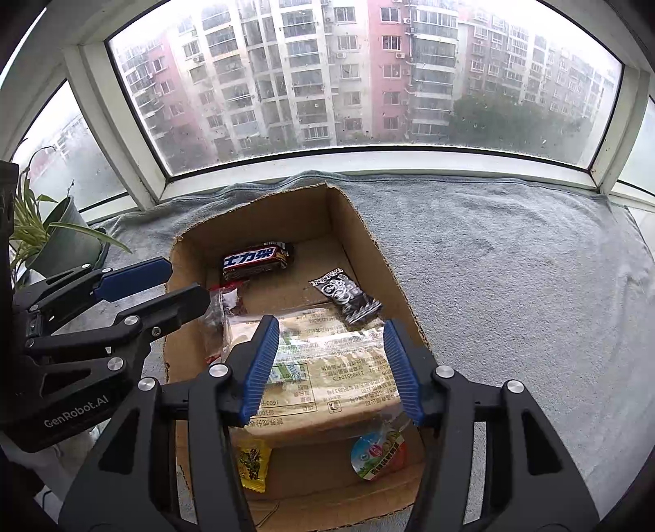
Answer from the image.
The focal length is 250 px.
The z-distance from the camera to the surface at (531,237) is 0.24 metres.
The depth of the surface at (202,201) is 0.33 metres.
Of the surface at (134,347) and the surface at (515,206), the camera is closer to the surface at (134,347).
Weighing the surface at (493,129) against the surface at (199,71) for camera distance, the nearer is the surface at (199,71).
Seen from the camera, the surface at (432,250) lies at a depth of 0.25 metres.
